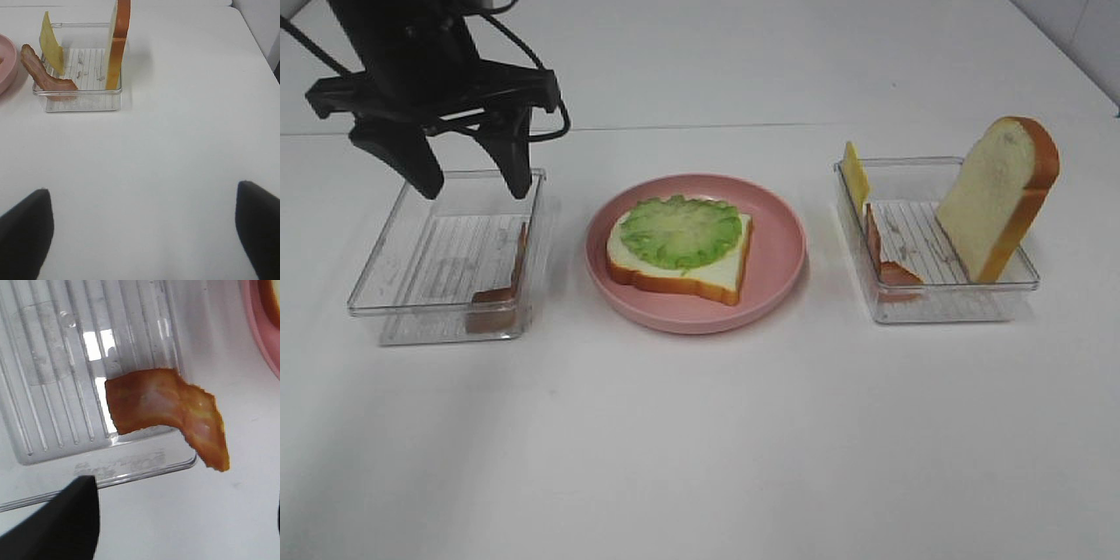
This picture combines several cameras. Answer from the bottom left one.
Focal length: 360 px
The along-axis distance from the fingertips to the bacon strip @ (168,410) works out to 13 cm.
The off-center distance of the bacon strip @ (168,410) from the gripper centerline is 1 cm left.
